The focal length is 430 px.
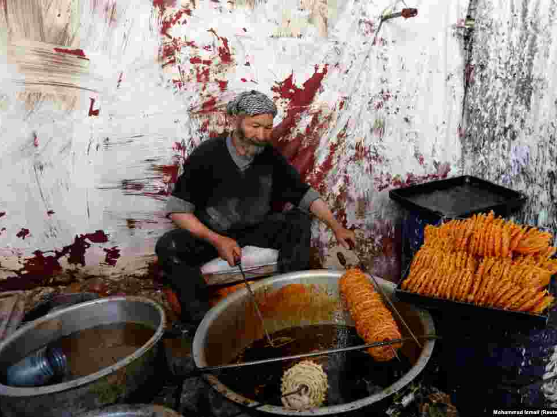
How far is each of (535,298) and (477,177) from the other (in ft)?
7.47

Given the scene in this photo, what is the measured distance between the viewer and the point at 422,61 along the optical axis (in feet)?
13.7

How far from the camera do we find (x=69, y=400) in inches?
86.9

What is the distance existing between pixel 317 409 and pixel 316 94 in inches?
115

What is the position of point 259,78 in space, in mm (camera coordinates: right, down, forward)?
(-173, -1173, 3844)

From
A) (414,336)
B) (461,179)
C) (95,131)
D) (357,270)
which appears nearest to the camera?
(414,336)

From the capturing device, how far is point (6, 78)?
3.28m

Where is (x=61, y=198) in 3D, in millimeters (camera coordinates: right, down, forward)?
(-1876, -84, 3668)

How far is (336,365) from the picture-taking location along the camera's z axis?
107 inches

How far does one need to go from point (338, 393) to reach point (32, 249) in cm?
289

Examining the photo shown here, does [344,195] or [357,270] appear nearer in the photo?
[357,270]

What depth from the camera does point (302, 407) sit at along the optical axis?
1979 millimetres

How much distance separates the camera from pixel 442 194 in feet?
13.4

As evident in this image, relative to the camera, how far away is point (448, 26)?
4.12 m

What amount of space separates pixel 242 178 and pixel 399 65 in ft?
6.23

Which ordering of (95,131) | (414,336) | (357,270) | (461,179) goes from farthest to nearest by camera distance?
(461,179), (95,131), (357,270), (414,336)

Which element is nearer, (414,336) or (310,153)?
(414,336)

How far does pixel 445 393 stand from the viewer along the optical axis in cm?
275

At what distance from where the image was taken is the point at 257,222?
383 centimetres

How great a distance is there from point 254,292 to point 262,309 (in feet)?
0.56

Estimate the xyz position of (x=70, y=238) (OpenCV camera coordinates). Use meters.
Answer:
(-1.86, 0.27, 3.80)

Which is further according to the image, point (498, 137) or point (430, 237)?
point (498, 137)

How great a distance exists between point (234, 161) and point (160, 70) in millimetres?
985
